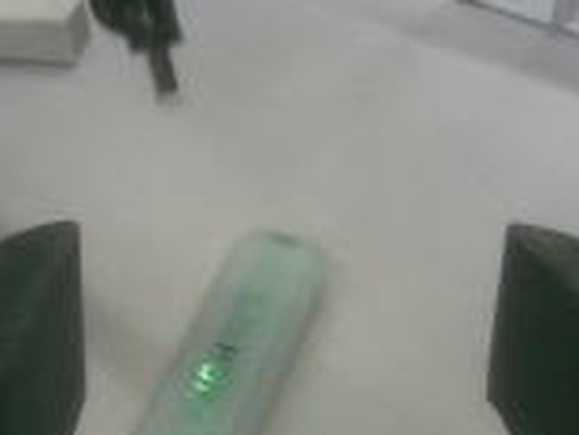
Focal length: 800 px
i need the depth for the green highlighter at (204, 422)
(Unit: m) approximately 0.171 metres
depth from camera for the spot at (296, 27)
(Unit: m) approximately 0.302 metres
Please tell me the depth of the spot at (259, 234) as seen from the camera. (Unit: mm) approximately 210 millimetres
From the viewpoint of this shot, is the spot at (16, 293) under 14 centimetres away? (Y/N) Y
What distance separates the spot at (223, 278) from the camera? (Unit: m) approximately 0.200 metres
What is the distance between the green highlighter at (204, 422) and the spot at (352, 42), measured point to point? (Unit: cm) approximately 16.7 centimetres
